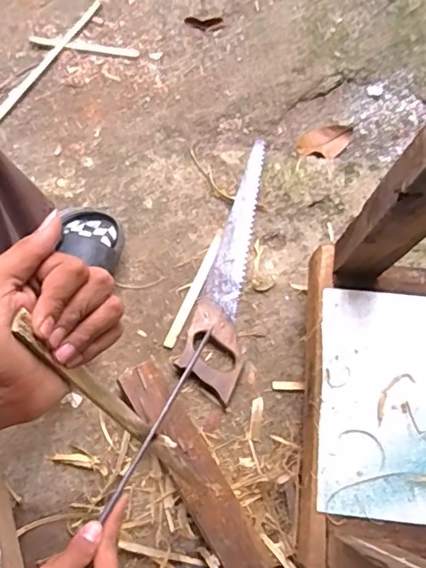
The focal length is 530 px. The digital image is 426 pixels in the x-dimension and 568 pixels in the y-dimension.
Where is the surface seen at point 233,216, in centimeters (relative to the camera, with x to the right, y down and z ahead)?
(2.9, -10.2, 86.9)

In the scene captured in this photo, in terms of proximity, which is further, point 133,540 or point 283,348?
point 283,348

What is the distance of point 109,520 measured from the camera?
0.407 m

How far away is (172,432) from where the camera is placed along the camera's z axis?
0.701 m

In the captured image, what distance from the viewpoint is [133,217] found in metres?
0.879

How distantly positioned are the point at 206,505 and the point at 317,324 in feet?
0.919

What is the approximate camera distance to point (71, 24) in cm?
100.3

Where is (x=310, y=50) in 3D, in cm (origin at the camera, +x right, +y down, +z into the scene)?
(16.2, -40.0, 102.0)

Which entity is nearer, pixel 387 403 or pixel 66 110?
pixel 387 403

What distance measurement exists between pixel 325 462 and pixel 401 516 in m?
0.103

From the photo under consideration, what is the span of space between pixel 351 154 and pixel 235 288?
0.323 meters

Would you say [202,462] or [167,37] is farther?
[167,37]

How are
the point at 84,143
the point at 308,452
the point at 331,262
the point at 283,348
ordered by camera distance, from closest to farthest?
the point at 308,452 → the point at 331,262 → the point at 283,348 → the point at 84,143

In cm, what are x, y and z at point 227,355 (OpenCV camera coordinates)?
(2.0, 11.1, 79.9)

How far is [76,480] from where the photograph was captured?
720mm

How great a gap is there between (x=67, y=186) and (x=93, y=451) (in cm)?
44.1

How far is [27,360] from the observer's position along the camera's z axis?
0.287 m

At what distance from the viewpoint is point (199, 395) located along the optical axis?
0.775 meters

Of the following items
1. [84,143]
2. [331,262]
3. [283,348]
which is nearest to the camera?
[331,262]

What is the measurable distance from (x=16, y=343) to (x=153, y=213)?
0.619 meters

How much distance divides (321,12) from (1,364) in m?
0.977

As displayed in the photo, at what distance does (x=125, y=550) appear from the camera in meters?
0.694

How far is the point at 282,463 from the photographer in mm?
735
